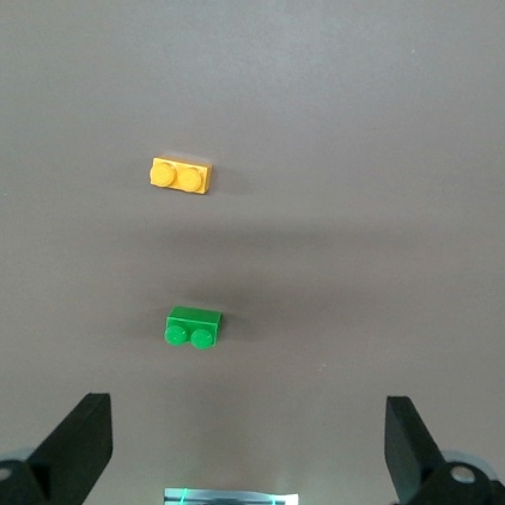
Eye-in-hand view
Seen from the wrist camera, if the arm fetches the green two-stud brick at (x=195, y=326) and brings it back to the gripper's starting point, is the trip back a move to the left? no
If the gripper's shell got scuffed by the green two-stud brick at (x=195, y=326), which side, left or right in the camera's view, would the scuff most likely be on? left
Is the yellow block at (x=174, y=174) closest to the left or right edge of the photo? left
